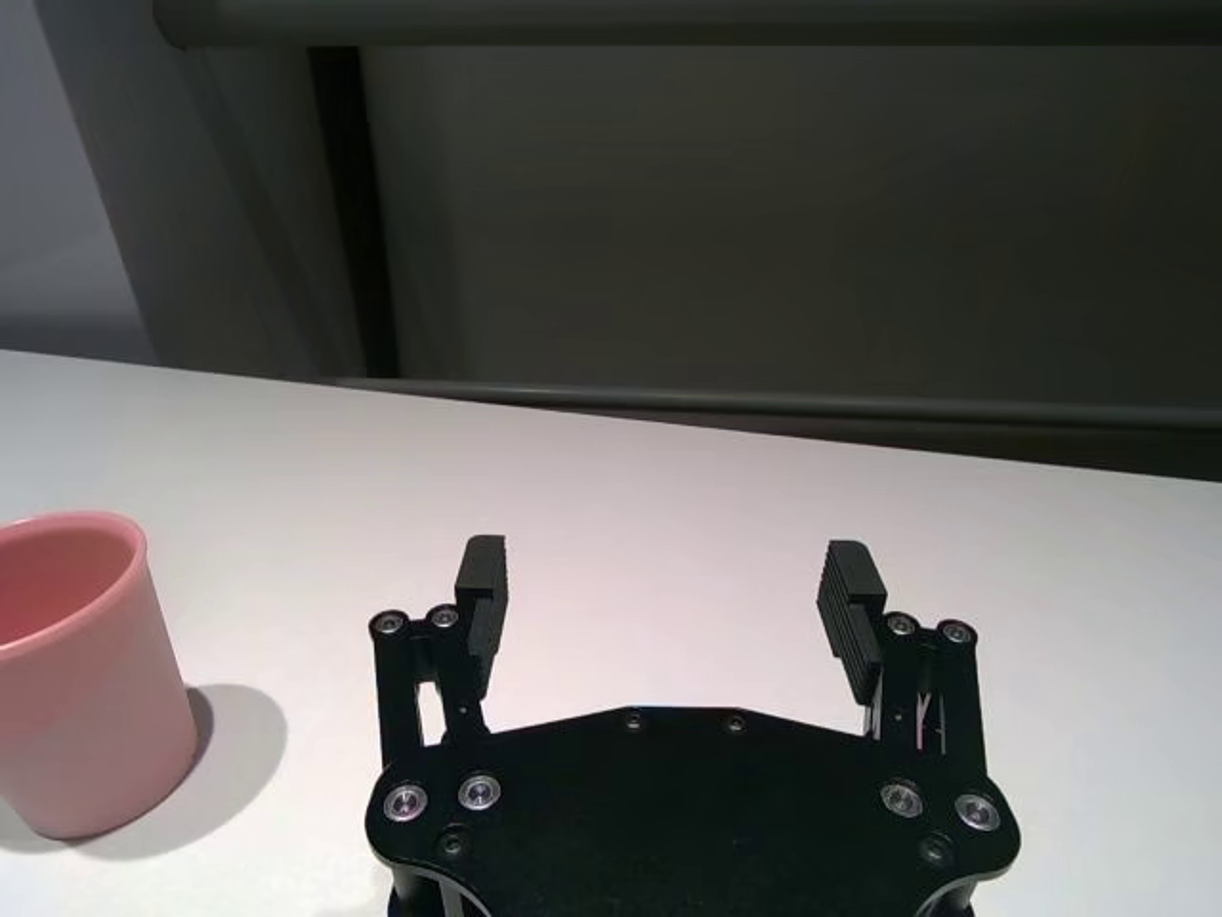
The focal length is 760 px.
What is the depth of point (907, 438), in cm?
91.7
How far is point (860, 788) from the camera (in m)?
0.109
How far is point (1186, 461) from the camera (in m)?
0.908
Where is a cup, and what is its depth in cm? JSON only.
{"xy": [81, 671], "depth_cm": 20.4}
